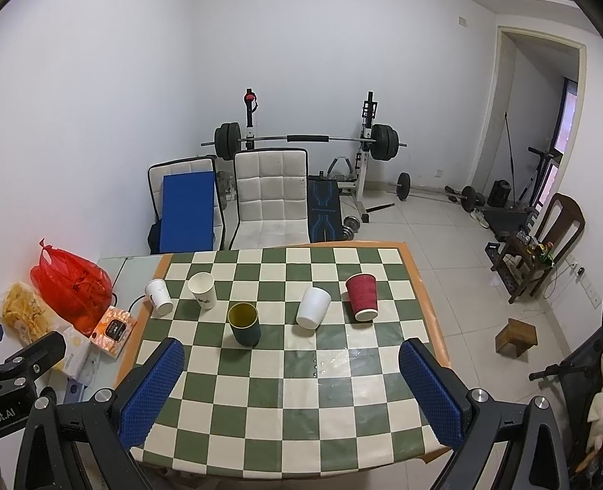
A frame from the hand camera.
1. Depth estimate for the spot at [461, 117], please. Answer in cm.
Maybe 214.6 cm.
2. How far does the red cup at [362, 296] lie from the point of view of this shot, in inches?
It's about 25.7 in away.
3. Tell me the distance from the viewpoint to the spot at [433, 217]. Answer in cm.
It's about 242.4 cm away.
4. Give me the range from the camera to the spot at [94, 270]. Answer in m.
Around 0.633 m.
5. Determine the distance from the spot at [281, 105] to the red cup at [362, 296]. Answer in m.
They're about 2.019 m apart.
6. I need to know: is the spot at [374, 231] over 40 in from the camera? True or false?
True
